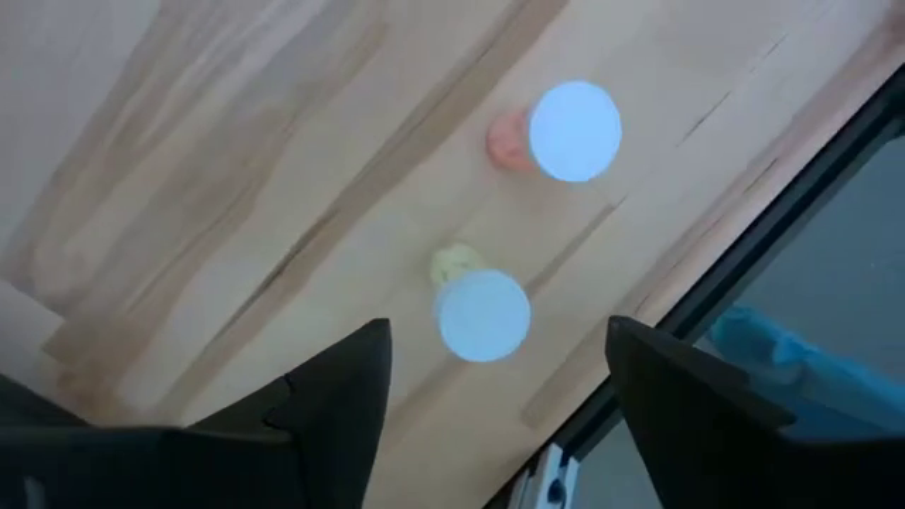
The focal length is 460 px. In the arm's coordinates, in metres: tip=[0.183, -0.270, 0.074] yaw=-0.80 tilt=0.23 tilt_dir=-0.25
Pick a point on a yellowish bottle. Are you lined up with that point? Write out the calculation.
Yellowish bottle: at (480, 303)
Spot straight below the gripper: (464, 291)
Offset right in the picture ≈ 0.005 m
Offset up in the picture ≈ -0.005 m
Picture right, in the arm's axes = (cos(yaw), sin(yaw)) = (cos(-0.80), sin(-0.80)) = (0.697, -0.717)
Picture up, in the arm's axes = (-sin(yaw), cos(yaw)) = (0.717, 0.697)
Move = offset right × picture right + offset up × picture up = 0.005 × (0.697, -0.717) + (-0.005) × (0.717, 0.697) = (0.000, -0.007) m
Target = tip + move = (0.183, -0.270) + (0.000, -0.007) = (0.183, -0.277) m
Distance to move = √(0.000² + (-0.007)²) = 0.007 m
Lined up (within 0.02 m)? 0.007 < 0.02, so yes
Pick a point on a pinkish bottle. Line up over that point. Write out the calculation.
Pinkish bottle: at (559, 130)
Spot straight below the gripper: (464, 291)
Offset right in the picture ≈ 0.023 m
Offset up in the picture ≈ 0.048 m
Picture right, in the arm's axes = (cos(yaw), sin(yaw)) = (cos(-0.80), sin(-0.80)) = (0.697, -0.717)
Picture up, in the arm's axes = (-sin(yaw), cos(yaw)) = (0.717, 0.697)
Move = offset right × picture right + offset up × picture up = 0.023 × (0.697, -0.717) + 0.048 × (0.717, 0.697) = (0.050, 0.017) m
Target = tip + move = (0.183, -0.270) + (0.050, 0.017) = (0.233, -0.253) m
Distance to move = √(0.050² + 0.017²) = 0.053 m
Lined up already (within 0.02 m)? 0.053 ≥ 0.02, so no
